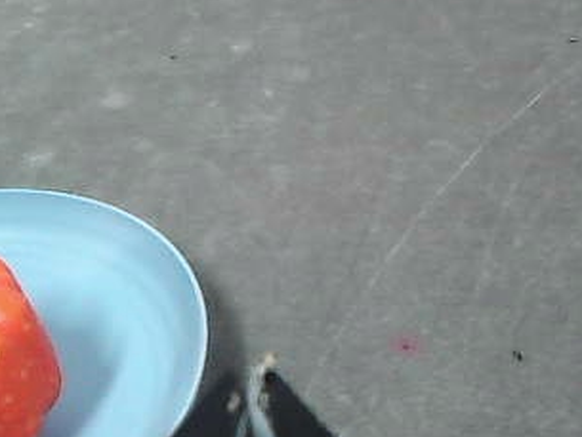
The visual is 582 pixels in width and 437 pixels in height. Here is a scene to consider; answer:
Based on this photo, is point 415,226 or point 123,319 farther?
point 415,226

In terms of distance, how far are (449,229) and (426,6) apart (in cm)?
23.1

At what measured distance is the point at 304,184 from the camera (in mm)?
385

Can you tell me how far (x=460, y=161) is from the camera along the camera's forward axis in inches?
15.41

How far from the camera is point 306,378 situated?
0.951 feet

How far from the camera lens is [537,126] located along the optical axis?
1.346 ft

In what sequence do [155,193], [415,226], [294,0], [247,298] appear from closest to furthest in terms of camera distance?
[247,298]
[415,226]
[155,193]
[294,0]

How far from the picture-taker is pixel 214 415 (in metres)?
0.11

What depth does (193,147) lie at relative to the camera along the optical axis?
418mm

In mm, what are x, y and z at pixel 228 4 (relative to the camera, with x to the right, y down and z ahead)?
(-41, -140, 564)

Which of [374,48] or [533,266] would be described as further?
[374,48]

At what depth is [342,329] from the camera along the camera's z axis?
308mm

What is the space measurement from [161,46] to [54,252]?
212 millimetres

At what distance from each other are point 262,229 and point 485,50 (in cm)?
19.5

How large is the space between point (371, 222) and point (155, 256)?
9.3 cm

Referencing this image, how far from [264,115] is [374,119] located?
0.185 ft

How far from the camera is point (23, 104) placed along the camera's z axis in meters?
0.47

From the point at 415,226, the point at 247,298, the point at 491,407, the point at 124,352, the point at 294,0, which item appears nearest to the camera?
the point at 491,407

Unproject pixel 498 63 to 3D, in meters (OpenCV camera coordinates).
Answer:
(0.110, -0.082, 0.465)

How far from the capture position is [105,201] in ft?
1.26

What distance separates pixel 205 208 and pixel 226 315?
0.07m

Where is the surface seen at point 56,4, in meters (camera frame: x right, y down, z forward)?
(-0.162, -0.147, 0.587)

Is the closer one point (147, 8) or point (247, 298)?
point (247, 298)
